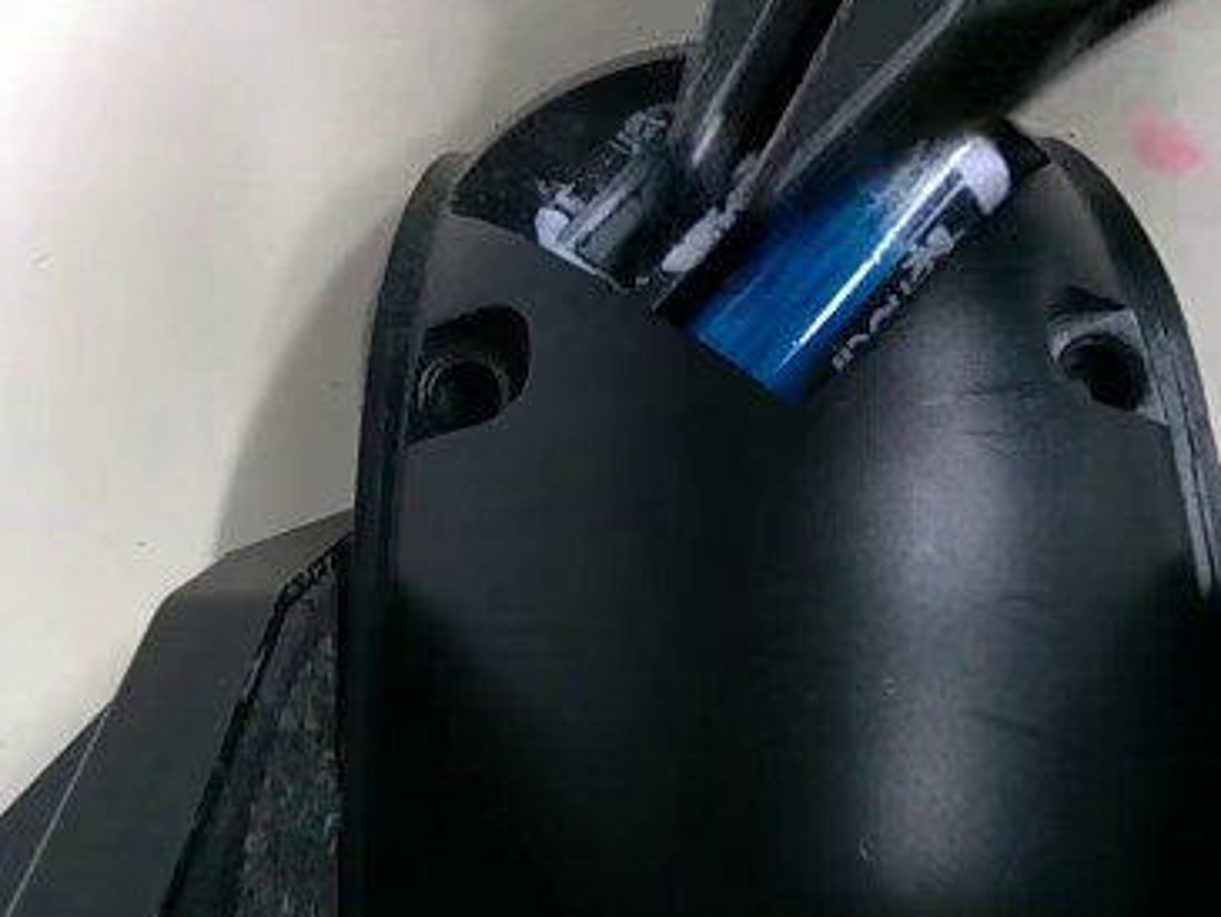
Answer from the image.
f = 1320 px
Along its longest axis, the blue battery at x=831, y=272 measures 21 millimetres.
